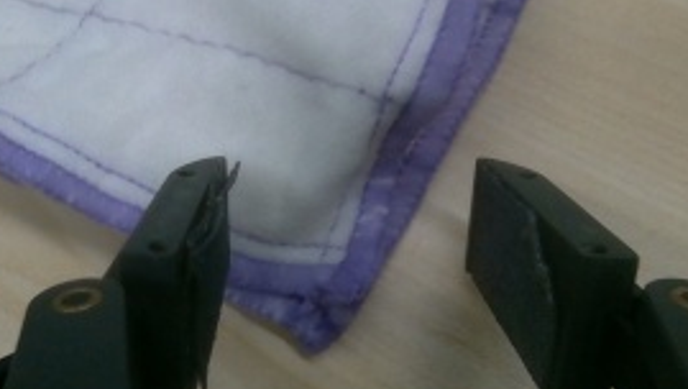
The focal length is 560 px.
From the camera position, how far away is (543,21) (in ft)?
0.447

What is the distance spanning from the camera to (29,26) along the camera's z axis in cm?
13.9

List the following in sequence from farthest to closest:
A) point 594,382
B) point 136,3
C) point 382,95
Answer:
point 136,3 → point 382,95 → point 594,382

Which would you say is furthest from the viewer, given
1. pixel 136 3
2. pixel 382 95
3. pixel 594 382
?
pixel 136 3

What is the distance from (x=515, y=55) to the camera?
0.438ft

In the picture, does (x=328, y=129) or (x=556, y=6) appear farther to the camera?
(x=556, y=6)

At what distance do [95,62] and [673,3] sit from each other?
142mm

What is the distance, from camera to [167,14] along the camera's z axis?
0.438ft

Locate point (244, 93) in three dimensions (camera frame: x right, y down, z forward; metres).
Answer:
(-0.023, -0.023, 0.124)

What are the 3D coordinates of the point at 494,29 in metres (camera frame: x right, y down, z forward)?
(0.036, -0.039, 0.133)

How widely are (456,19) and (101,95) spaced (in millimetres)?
84

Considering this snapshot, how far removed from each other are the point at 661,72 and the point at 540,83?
27 mm

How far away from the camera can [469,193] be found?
123 millimetres

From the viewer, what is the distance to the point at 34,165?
0.123 m

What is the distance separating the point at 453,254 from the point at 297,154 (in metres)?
0.039

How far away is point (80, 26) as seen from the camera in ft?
0.450

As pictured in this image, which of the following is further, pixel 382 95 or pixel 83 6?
pixel 83 6

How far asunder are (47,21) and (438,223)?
113 mm

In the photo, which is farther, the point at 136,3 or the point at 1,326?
the point at 136,3

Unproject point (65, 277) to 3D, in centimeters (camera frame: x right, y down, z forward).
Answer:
(-6.1, 1.8, 11.9)

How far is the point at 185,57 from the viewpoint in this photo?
12.9 cm

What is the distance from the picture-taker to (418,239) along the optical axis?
0.120 metres

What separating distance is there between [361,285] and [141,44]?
79 mm
